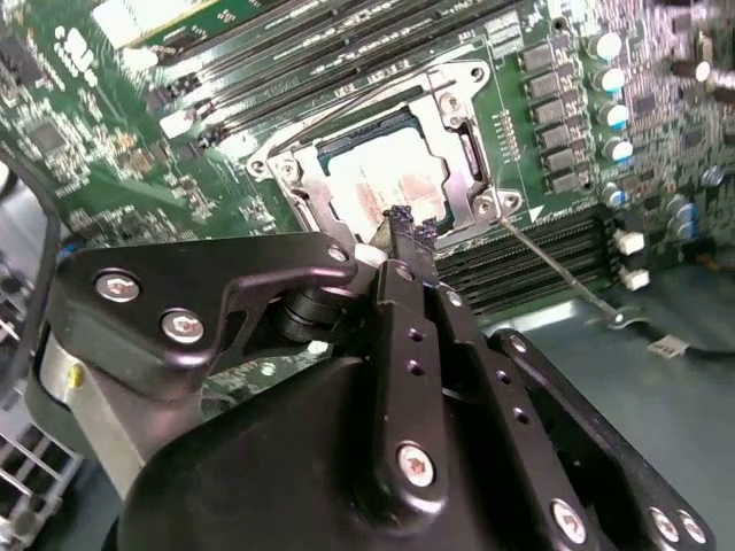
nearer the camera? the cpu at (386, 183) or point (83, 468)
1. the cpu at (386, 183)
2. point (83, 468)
1
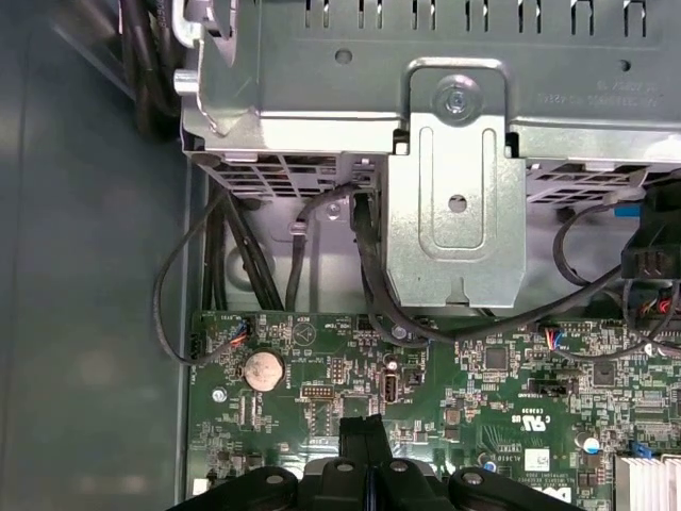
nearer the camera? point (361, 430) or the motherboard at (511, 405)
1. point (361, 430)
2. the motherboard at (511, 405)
1
